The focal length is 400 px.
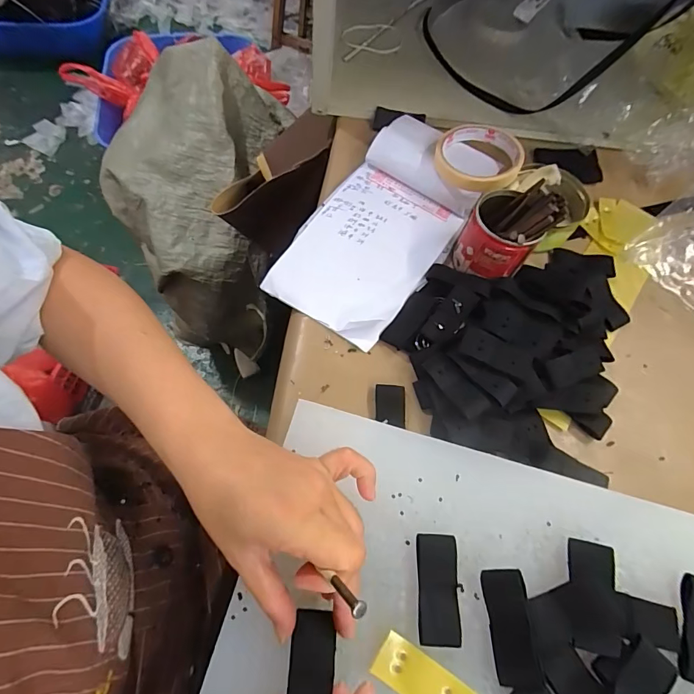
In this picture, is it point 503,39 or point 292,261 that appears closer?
point 292,261

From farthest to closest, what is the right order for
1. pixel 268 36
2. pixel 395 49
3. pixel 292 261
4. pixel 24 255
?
pixel 268 36
pixel 395 49
pixel 292 261
pixel 24 255

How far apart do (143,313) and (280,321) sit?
59.4 cm

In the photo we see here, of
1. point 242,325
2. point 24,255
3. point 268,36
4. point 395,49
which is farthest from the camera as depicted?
point 268,36

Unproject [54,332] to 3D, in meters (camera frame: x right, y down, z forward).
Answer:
(-0.214, -0.011, 0.286)

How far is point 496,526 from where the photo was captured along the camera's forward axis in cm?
28.3

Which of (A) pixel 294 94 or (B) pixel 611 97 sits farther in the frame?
(A) pixel 294 94

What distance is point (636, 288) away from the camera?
1.400ft

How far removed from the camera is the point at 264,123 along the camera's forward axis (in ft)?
2.936

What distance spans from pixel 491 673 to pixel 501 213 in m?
0.362

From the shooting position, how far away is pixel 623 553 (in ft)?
0.928

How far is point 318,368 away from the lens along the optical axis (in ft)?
1.171

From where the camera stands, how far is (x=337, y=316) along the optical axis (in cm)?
37.3

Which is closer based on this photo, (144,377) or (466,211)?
(144,377)

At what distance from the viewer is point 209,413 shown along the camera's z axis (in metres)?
0.257

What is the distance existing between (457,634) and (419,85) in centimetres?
63.4

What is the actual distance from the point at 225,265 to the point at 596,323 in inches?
25.56

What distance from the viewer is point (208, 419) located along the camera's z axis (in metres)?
0.253

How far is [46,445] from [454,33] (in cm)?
73.6

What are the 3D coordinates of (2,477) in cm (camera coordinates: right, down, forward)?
(-17.5, 6.6, 19.9)

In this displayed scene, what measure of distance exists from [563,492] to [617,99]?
46.4 cm

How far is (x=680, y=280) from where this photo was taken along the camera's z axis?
436 mm

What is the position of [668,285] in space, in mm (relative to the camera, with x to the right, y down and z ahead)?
(336, -64, 436)
